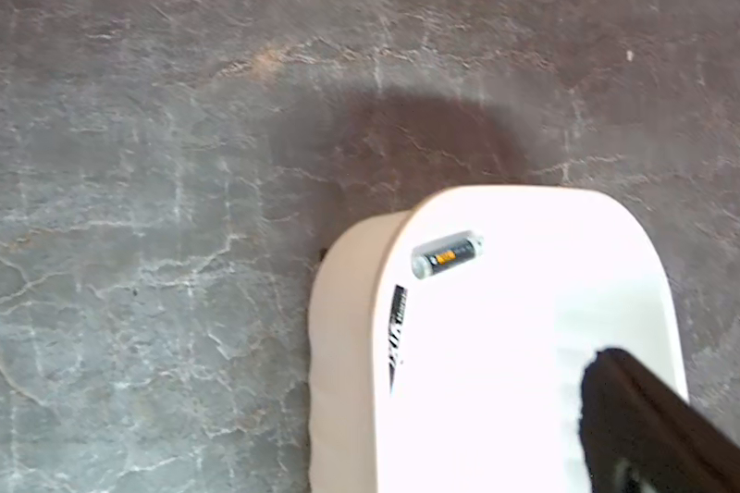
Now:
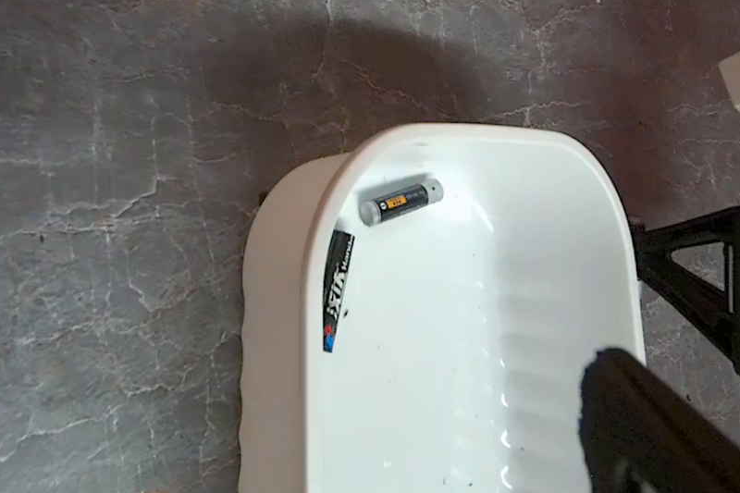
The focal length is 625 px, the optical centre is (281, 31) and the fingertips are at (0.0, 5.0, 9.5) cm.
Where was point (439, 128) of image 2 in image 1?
[485, 189]
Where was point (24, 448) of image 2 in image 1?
[123, 483]
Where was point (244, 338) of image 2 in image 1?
[311, 384]
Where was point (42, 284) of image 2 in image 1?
[135, 333]
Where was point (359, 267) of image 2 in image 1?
[413, 318]
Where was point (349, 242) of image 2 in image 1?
[402, 295]
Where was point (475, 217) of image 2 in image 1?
[522, 270]
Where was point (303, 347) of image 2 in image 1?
[370, 391]
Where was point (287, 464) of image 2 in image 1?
out of view
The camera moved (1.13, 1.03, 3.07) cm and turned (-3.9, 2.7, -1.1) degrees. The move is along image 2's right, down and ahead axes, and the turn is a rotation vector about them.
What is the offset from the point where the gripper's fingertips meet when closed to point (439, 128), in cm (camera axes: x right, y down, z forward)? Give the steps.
Match in image 1: (485, 189)
Lens distortion: small, but non-square pixels can throw off triangulation
Estimated depth ≈ 21.1 cm
Right of the camera ≈ 5.4 cm
Down from the camera ≈ 3.1 cm
From the fingertips = (right, down, depth) - fingertips = (5.4, 3.1, 21.1) - (0.0, 5.0, 9.5) = (5.4, -1.9, 11.6) cm
Would the fingertips close on that exact spot? no
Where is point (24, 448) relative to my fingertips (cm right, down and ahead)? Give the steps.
Match in image 1: (123, 483)
Lens distortion: small
Corrected for the turn = (123, 483) rotated by (3.9, -2.7, 1.1) degrees = (91, 423)
Disparity in x = 91 - 24 = 67 px
Pixels from centre = 91 - 281 = -190 px
Depth = (focal length × move right - pixels from centre × move ahead) / disparity = (625 × 1.13 - (-190) × 3.07) / 67 = (706.25 - (-583.3)) / 67 = 1289.55 / 67 = 19.2 cm
Right of the camera ≈ -7.9 cm
Down from the camera ≈ 12.0 cm
From the fingertips = (right, down, depth) - fingertips = (-7.9, 12.0, 19.2) - (0.0, 5.0, 9.5) = (-7.9, 7.0, 9.7) cm
Would the fingertips close on that exact spot? no
